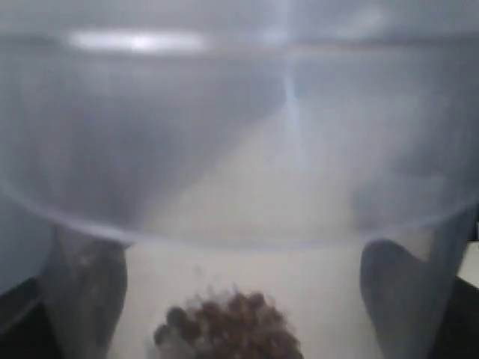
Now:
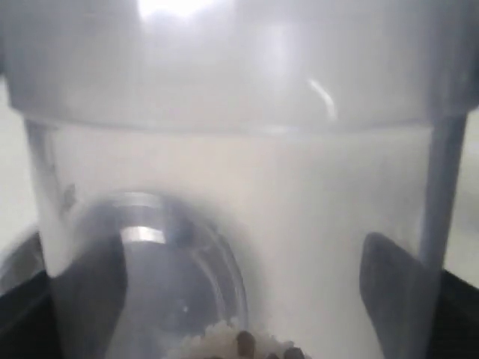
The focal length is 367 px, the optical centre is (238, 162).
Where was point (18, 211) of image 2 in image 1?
out of view
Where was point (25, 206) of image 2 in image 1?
out of view
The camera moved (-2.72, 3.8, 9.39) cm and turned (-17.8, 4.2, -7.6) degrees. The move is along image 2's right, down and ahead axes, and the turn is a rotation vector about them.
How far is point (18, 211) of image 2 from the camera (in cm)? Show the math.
In image 1: out of view, so can't triangulate
Depth by eye ~ 43.8 cm
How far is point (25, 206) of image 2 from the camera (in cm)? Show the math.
In image 1: out of view, so can't triangulate
Depth by eye ~ 44.3 cm
